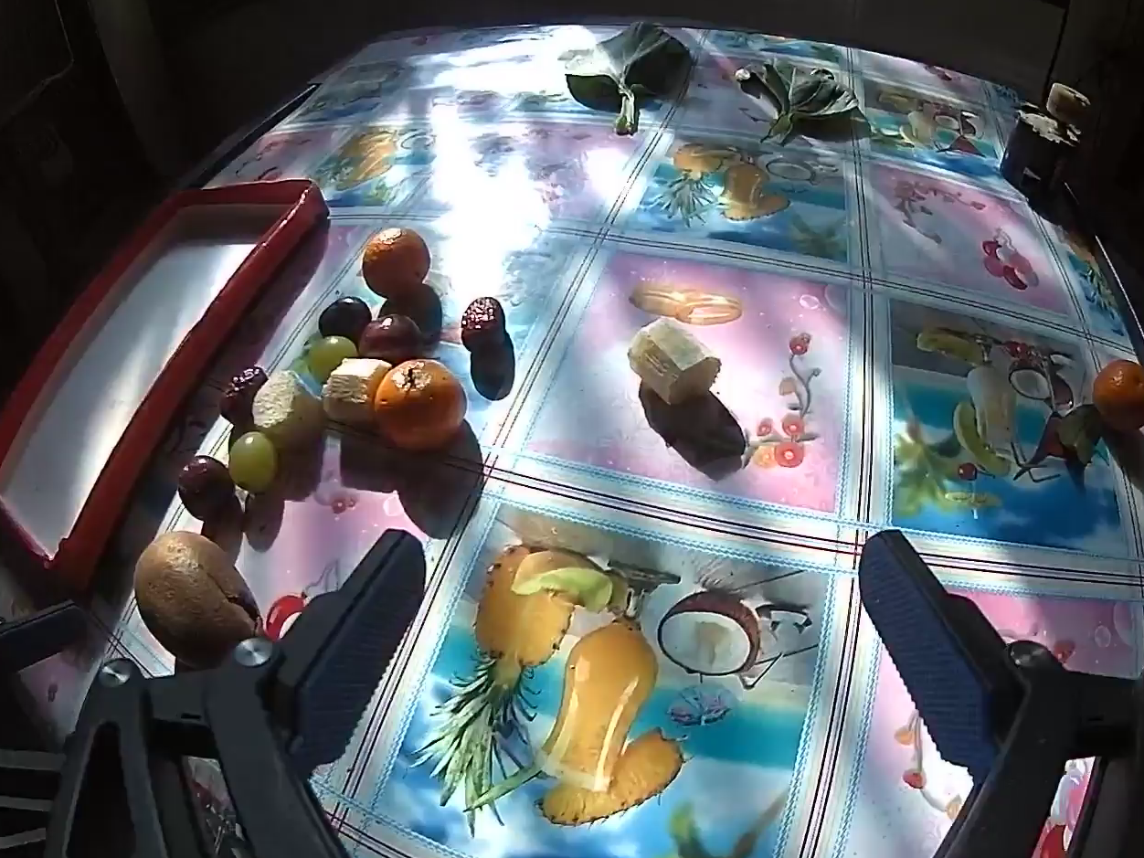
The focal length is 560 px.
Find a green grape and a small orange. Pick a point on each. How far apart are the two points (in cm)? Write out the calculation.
Green grape: at (251, 455), depth: about 19.3 cm
Small orange: at (418, 401), depth: about 19.6 cm
Difference across the image: about 8.3 cm
Depth difference = 19.6 - 19.3 = 0.3 cm
Distance = sqrt(difference across the image^2 + depth difference^2) = sqrt(8.3^2 + 0.3^2) = 8.3 cm
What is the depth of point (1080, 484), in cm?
18.8
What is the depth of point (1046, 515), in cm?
18.1
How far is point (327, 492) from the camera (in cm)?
20.2
